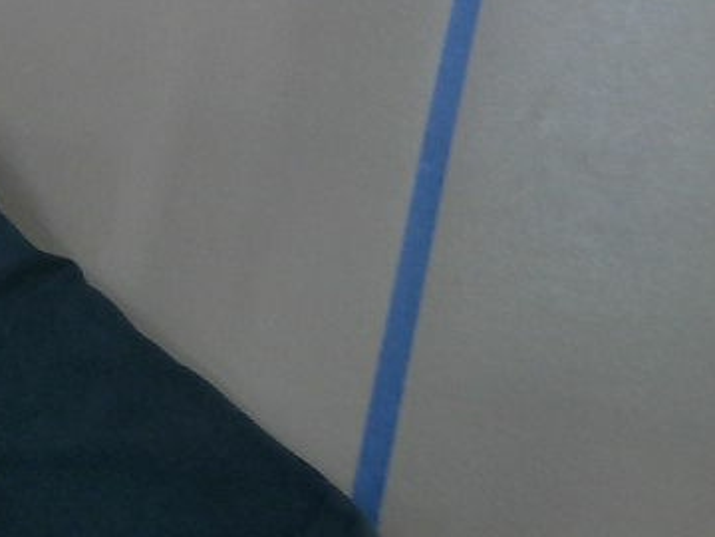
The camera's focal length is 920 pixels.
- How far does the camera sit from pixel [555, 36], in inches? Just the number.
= 12.9
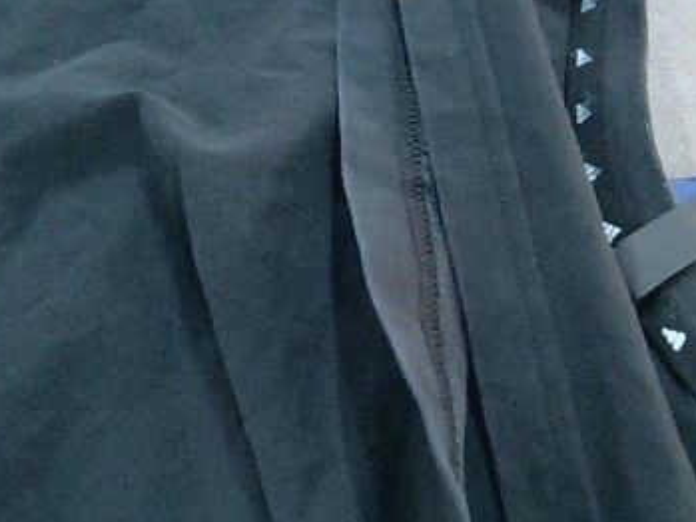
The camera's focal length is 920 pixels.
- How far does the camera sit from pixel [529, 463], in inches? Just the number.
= 8.3
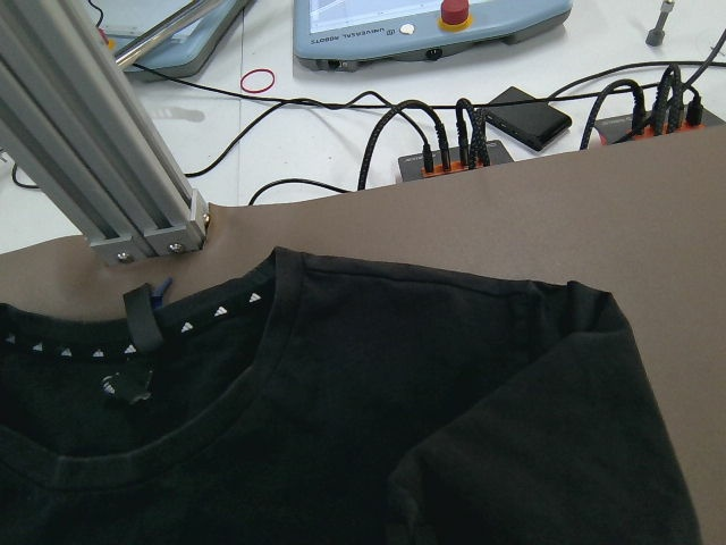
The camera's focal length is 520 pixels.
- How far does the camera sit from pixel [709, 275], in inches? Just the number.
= 10.8
